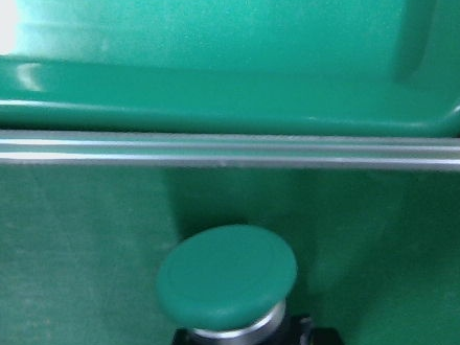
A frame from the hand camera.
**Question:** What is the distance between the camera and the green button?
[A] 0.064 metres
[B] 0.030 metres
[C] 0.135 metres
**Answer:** C

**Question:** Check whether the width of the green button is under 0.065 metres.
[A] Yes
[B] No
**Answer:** A

